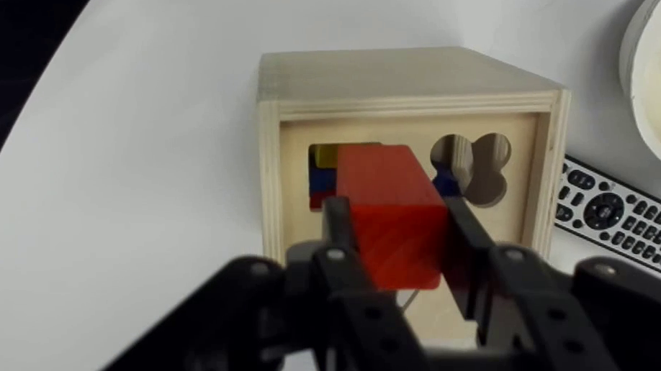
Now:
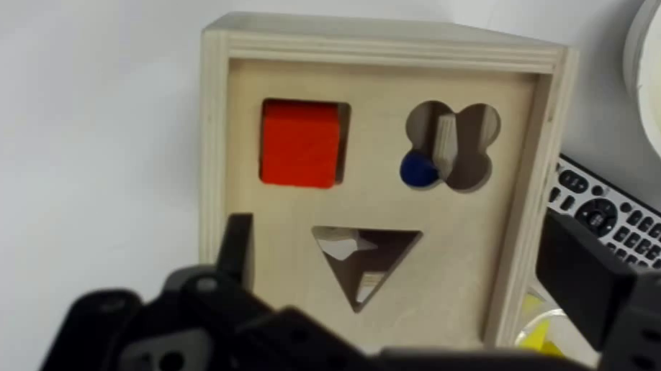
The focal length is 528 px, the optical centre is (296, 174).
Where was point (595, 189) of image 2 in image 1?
[602, 185]
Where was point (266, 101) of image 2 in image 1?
[311, 147]
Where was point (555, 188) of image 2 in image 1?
[565, 187]
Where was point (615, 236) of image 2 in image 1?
[624, 225]
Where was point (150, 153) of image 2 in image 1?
[199, 180]
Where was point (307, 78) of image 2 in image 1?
[344, 128]
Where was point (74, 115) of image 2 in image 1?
[131, 152]
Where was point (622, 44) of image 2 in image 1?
[619, 52]
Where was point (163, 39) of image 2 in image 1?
[205, 81]
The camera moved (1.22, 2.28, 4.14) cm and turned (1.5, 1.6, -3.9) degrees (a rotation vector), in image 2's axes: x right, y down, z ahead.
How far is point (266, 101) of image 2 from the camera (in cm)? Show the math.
Same point in image 1: (311, 147)
Lens distortion: small
Corrected for the turn = (311, 147) rotated by (-1.5, -1.6, 3.9) degrees = (298, 161)
Disparity in y = 161 − 101 = 60 px
Pixels from centre = 161 − 174 = -13 px
Depth = (focal length × move down − pixels from centre × move ahead) ÷ disparity = (528 × 2.28 − (-13) × 4.14) ÷ 60 = (1203.84 − (-53.82)) ÷ 60 = 1257.66 ÷ 60 = 21.0 cm
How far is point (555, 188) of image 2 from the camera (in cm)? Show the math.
Same point in image 1: (565, 187)
Lens distortion: small
Corrected for the turn = (565, 187) rotated by (-1.5, -1.6, 3.9) degrees = (545, 218)
Disparity in y = 218 − 188 = 30 px
Pixels from centre = 218 − 174 = 44 px
Depth = (focal length × move down − pixels from centre × move ahead) ÷ disparity = (528 × 2.28 − 44 × 4.14) ÷ 30 = (1203.84 − 182.16) ÷ 30 = 1021.68 ÷ 30 = 34.1 cm
